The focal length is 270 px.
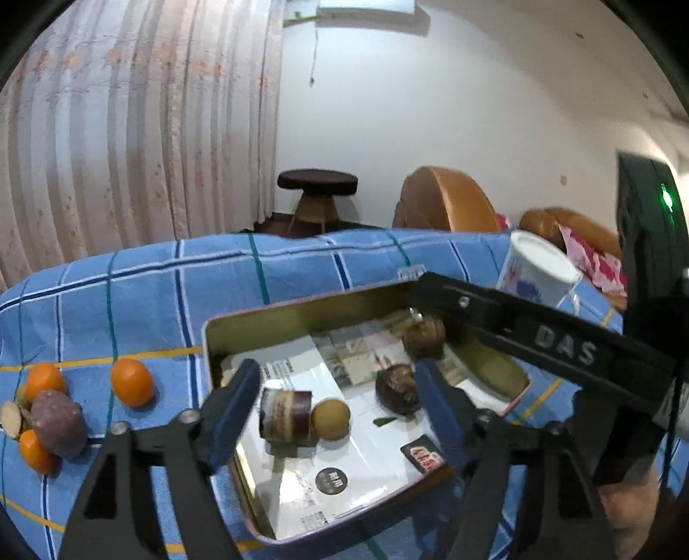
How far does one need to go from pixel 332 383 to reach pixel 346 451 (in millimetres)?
58

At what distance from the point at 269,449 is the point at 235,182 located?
1953 mm

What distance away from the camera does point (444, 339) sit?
214 millimetres

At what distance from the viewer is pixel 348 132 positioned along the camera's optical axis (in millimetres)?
2026

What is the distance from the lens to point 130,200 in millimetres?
847

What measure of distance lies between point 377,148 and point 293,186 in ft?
3.012

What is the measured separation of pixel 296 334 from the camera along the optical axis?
8.77 inches

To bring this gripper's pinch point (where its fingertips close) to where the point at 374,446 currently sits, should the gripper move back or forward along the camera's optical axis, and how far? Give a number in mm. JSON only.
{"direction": "forward", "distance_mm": 23}

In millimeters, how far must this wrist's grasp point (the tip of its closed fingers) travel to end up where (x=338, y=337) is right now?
105

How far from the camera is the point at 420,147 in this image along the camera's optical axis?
2.013 metres

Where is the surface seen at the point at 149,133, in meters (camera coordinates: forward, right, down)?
(0.777, -0.826, -0.710)

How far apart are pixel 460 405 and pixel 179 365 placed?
0.207 m

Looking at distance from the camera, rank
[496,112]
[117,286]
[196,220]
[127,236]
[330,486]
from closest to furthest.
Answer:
[330,486], [117,286], [127,236], [196,220], [496,112]

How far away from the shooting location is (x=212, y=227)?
1.560 meters

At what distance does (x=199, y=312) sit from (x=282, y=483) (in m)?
0.155

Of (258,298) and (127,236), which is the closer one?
(258,298)

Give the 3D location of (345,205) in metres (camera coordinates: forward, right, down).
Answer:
(2.396, 0.079, -0.845)

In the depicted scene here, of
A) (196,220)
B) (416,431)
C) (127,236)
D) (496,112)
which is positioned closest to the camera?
(416,431)

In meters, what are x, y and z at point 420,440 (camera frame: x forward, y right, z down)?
(0.155, 0.058, 0.100)

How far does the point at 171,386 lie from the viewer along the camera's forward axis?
0.170m

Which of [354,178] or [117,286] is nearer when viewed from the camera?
[117,286]

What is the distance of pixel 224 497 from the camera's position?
0.367ft

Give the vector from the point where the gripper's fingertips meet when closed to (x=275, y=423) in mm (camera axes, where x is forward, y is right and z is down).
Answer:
(2, -34, 37)

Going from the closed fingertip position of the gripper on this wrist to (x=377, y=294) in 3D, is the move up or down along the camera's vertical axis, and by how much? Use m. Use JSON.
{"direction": "up", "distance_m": 0.035}

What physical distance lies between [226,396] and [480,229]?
46.01 inches

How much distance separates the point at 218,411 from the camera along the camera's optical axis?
0.074 metres
